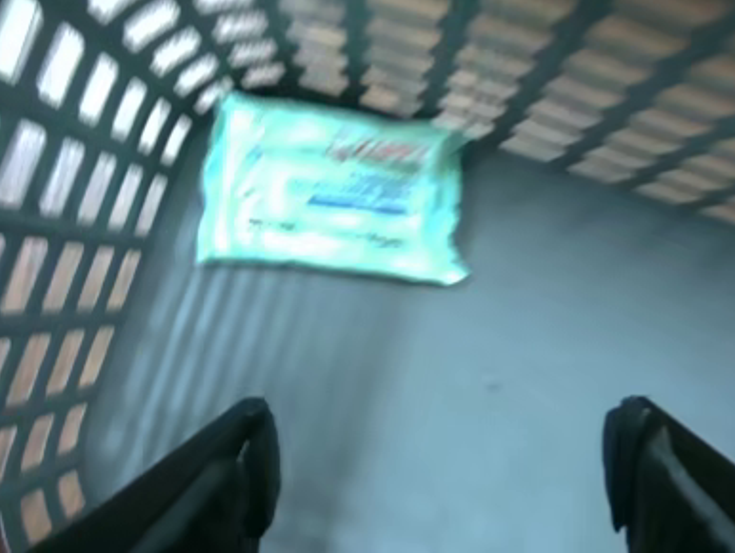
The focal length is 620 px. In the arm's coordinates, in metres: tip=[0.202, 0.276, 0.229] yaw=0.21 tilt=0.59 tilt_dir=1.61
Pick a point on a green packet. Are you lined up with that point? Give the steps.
Green packet: pixel (330, 182)
Going straight down, the gripper lands at: (398, 332)
Gap right in the image ≈ -0.033 m
Gap up in the image ≈ 0.069 m
Image right, in the arm's axes = (cos(yaw), sin(yaw)) = (cos(0.21), sin(0.21)) = (0.978, 0.208)
Image up, in the arm's axes = (-sin(yaw), cos(yaw)) = (-0.208, 0.978)
Move = gap right · image right + gap up · image up = -0.033 · (0.978, 0.208) + 0.069 · (-0.208, 0.978) = (-0.047, 0.061) m
New position = tip + move = (0.202, 0.276) + (-0.047, 0.061) = (0.155, 0.337) m
Distance to move = √((-0.047)² + 0.061²) = 0.077 m
Lined up (within 0.02 m)? 0.077 ≥ 0.02, so no
